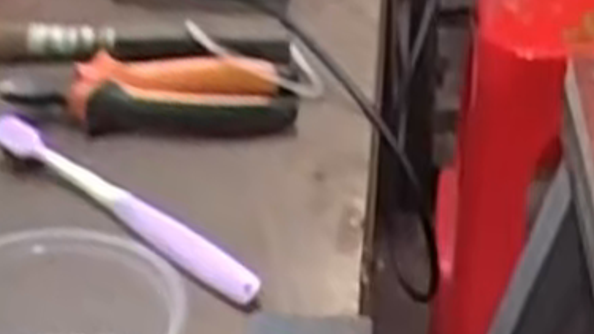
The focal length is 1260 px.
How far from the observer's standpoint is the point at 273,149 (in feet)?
2.091

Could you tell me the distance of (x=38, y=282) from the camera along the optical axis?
1.724 ft

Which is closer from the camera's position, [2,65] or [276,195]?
[276,195]

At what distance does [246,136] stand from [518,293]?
29.7 centimetres

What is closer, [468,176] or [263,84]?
[263,84]

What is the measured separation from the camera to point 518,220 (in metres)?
1.582

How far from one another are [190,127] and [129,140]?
3.2cm

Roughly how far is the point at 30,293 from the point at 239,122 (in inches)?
6.42

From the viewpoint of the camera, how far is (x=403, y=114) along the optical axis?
5.880ft

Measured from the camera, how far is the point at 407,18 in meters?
1.755

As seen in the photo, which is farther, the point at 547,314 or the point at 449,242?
the point at 449,242

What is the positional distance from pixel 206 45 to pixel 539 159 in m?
0.897

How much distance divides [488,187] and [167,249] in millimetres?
1033

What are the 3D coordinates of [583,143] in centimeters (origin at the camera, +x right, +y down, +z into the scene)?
(16.3, -1.3, 70.9)

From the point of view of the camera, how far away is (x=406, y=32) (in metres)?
1.787

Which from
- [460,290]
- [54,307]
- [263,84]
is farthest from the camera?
[460,290]

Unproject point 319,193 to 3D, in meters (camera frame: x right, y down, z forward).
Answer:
(0.011, 0.013, 0.599)

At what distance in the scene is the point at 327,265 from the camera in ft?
1.791

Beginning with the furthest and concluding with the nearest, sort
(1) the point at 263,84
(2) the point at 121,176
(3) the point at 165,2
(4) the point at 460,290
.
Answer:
1. (4) the point at 460,290
2. (3) the point at 165,2
3. (1) the point at 263,84
4. (2) the point at 121,176

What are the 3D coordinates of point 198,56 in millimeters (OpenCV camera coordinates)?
(-52, -59, 672)

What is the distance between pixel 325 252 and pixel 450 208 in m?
1.055

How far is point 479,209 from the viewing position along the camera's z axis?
157.0cm

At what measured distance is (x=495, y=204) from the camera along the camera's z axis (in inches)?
61.59
